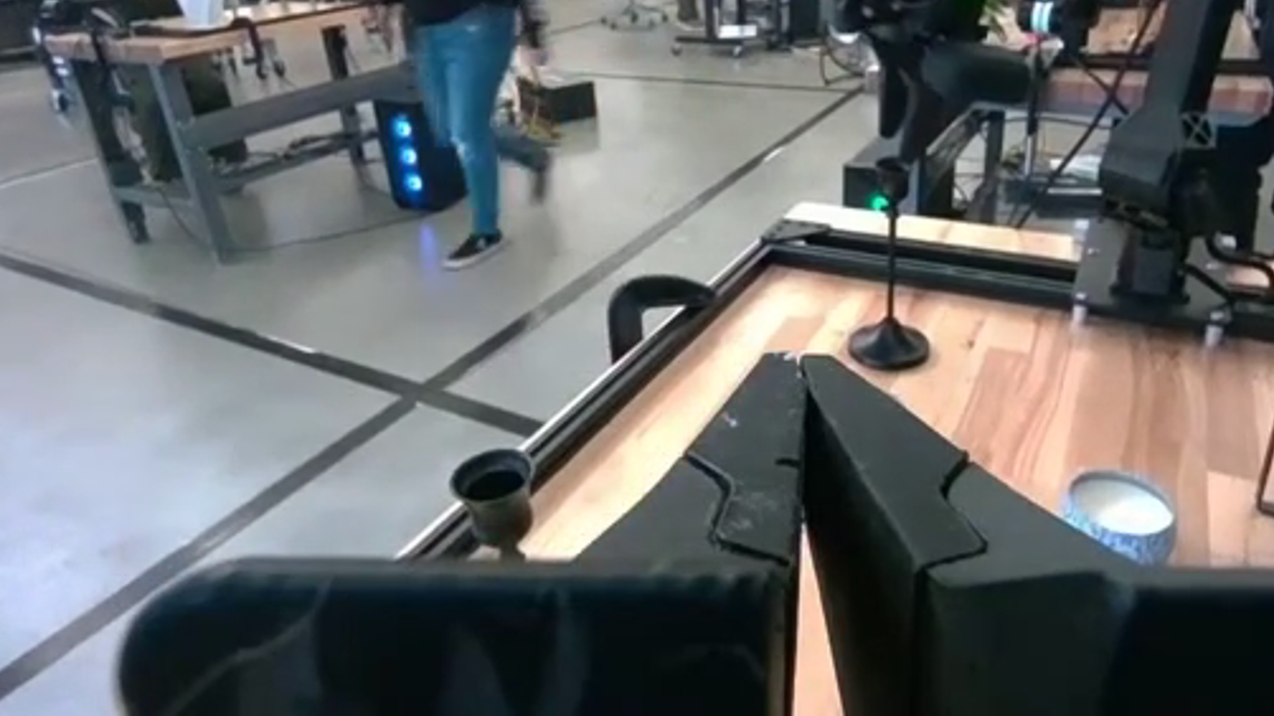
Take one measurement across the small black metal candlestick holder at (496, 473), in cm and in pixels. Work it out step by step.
True size ≈ 2.4 cm
Opposite edges: (465, 505), (529, 505)
Apparent size = 529 - 465 = 64 px
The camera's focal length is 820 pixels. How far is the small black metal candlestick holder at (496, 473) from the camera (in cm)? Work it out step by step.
Depth = focal length × true size / apparent size = 820 × 2.4 / 64 = 30.8 cm
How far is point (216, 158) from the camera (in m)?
3.529
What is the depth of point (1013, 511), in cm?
6.6
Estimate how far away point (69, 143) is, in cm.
466.0
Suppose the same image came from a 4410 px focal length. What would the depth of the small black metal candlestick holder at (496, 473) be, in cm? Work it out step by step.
Depth = focal length × true size / apparent size = 4410 × 2.4 / 64 = 165.4 cm
